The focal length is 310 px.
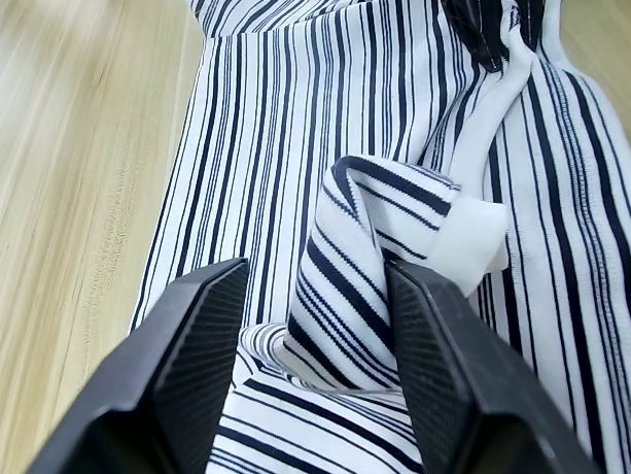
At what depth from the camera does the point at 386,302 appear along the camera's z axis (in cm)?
8.7

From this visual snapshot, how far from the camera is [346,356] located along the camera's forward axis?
94mm

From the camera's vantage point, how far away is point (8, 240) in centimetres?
27.7

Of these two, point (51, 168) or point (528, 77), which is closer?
point (528, 77)

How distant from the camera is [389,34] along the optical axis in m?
0.202

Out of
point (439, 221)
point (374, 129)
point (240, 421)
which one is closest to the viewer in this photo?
point (439, 221)

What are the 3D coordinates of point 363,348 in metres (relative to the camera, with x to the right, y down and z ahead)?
(0.014, 0.033, 0.091)

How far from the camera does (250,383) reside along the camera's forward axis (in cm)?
13.3

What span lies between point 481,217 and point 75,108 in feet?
1.310

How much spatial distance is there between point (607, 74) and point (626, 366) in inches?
5.11

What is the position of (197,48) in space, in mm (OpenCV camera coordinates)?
(-104, -164, 285)

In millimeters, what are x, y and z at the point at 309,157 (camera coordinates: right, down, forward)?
(-4, -48, 189)

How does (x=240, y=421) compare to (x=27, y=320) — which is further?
(x=27, y=320)

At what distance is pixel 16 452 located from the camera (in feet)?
0.591

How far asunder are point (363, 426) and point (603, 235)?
0.117 meters

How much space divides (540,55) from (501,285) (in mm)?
123

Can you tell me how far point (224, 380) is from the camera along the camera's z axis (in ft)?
0.263

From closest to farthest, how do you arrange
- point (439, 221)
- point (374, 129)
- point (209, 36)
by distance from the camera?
1. point (439, 221)
2. point (374, 129)
3. point (209, 36)

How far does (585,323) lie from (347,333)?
0.090m

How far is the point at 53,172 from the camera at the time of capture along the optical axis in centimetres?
29.6

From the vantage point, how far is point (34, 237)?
0.264m

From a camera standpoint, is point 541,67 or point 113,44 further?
point 113,44

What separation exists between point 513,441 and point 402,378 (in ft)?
0.109
